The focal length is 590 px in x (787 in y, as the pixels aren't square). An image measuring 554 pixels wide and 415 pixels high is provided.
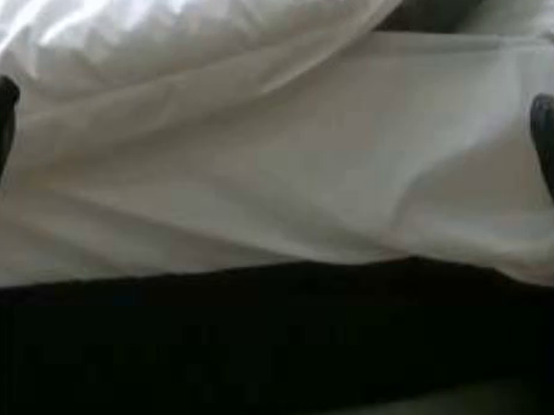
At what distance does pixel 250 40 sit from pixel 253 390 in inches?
11.61

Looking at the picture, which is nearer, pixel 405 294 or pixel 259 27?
pixel 259 27

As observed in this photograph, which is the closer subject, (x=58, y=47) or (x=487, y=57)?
(x=58, y=47)

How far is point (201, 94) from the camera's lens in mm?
563

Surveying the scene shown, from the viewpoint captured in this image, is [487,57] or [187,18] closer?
[187,18]

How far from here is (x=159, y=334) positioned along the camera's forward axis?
2.069 feet

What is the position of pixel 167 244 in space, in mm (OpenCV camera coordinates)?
(-113, 28, 604)

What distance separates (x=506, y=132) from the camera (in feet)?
2.376

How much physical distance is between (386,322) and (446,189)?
0.449 feet

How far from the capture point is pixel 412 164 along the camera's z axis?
68.1cm

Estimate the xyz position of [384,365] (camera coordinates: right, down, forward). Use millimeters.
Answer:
(126, 140, 736)

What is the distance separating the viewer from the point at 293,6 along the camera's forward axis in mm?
590

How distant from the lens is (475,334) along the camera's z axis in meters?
0.777

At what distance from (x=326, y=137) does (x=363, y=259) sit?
0.112 m

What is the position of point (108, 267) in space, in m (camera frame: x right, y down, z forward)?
(-0.171, 0.045, 0.593)

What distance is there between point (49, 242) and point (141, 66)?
0.161 meters

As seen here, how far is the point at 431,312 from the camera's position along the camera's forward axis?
0.748 meters

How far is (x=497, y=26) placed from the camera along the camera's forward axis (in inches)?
33.82

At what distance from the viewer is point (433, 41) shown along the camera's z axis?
0.717 meters

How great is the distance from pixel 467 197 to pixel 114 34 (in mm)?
428

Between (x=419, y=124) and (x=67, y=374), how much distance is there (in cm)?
43.6
